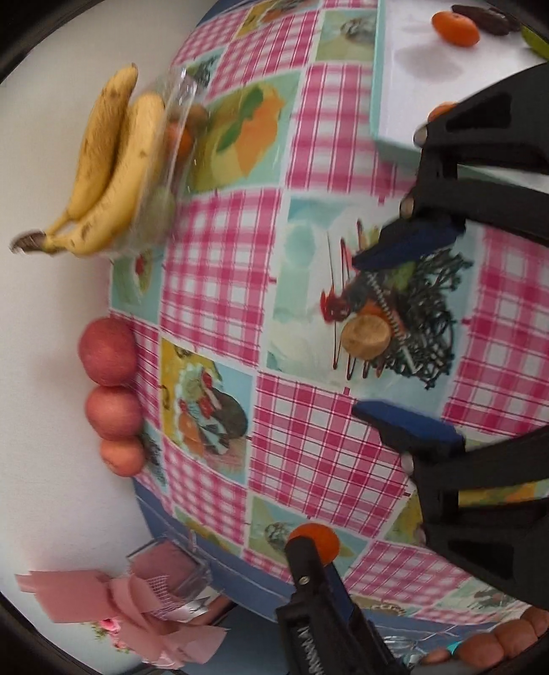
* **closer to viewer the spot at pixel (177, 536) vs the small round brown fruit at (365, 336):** small round brown fruit at (365, 336)
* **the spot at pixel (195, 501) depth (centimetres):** 26
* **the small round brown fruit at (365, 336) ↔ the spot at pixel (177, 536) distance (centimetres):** 48
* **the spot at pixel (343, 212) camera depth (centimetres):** 14
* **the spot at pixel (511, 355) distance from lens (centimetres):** 11
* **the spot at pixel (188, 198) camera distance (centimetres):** 19
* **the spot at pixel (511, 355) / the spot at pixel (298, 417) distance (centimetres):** 14
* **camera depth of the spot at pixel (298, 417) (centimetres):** 17
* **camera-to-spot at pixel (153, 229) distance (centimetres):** 17
